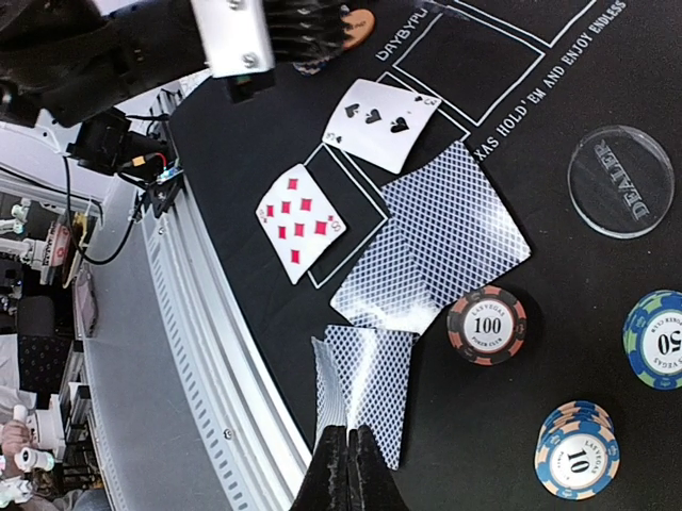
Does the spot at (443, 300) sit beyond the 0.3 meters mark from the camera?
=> no
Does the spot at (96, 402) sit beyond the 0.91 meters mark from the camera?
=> no
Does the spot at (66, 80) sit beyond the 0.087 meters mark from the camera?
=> yes
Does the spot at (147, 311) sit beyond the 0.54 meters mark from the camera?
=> no
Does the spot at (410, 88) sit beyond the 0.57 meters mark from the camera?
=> no
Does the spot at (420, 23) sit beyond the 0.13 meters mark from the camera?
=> yes
